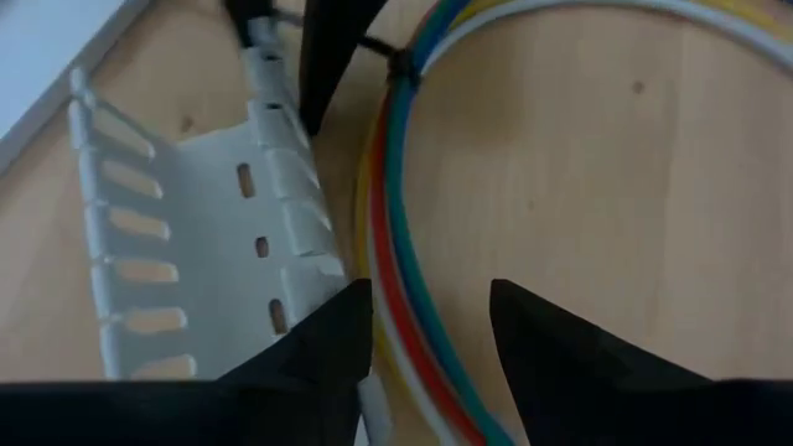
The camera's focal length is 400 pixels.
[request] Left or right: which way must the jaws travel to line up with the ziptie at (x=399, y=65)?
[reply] left
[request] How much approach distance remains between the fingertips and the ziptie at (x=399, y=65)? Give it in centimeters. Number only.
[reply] 6.9
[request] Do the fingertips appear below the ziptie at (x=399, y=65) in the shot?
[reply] yes
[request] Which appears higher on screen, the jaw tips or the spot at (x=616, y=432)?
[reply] the jaw tips
